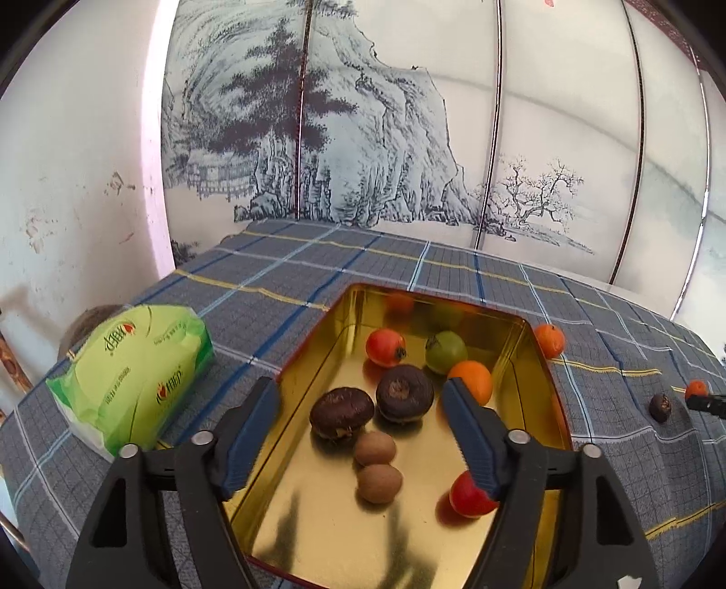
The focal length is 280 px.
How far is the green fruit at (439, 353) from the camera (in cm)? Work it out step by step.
True span: about 3.6 cm
Edges: (426, 364), (461, 338)
Apparent span = sqrt((461 - 426)^2 + (364 - 338)^2) = 44 px
Depth = focal length * true span / apparent span = 280 * 3.6 / 44 = 22.9 cm
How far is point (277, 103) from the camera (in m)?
0.547
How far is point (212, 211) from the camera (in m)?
0.719
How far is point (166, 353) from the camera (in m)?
0.158
